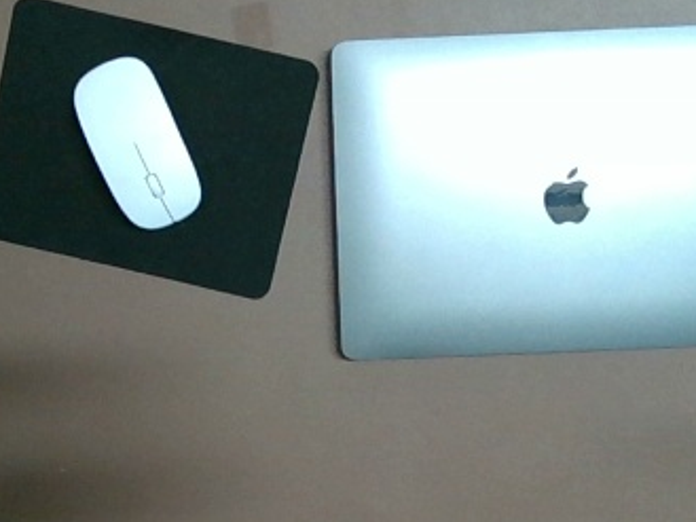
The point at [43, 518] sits 55.8 cm from the camera.
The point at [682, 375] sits 58.5 cm from the camera.
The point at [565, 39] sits 55.7 cm from the camera.
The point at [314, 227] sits 55.9 cm from the camera.
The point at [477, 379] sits 57.4 cm from the camera.
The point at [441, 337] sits 56.4 cm from the camera.
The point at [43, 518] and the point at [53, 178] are 24.2 cm apart.
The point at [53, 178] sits 54.3 cm from the camera.
